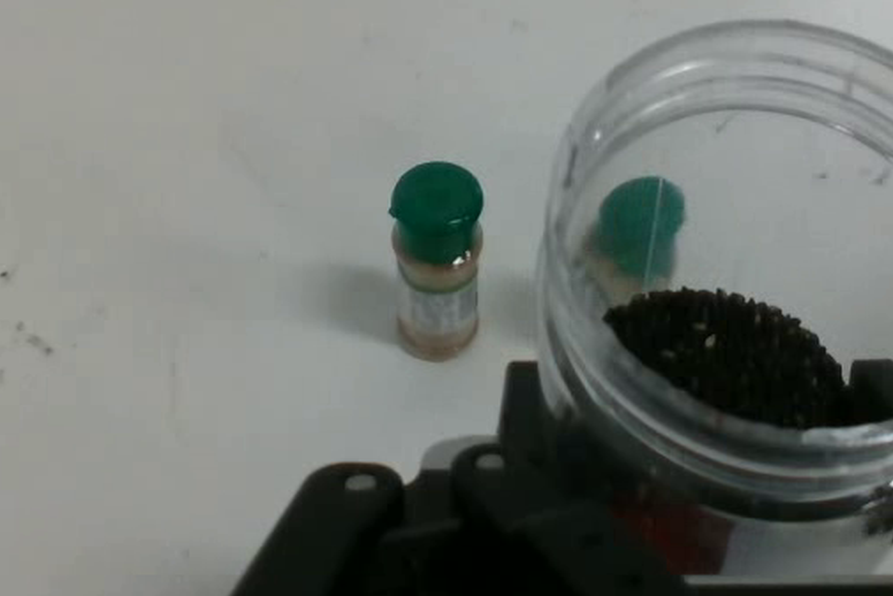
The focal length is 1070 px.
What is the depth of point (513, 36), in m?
0.617
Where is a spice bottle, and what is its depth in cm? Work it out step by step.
Pixel: (435, 198)
Edges: (398, 260), (478, 260)
Apparent span = 478 - 398 = 80 px
Physical span ≈ 3.3 cm
Distance from the camera = focal length · physical span / apparent span = 1070 · 3.3 / 80 = 44.1 cm
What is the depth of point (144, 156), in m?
0.550
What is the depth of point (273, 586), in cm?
11.8
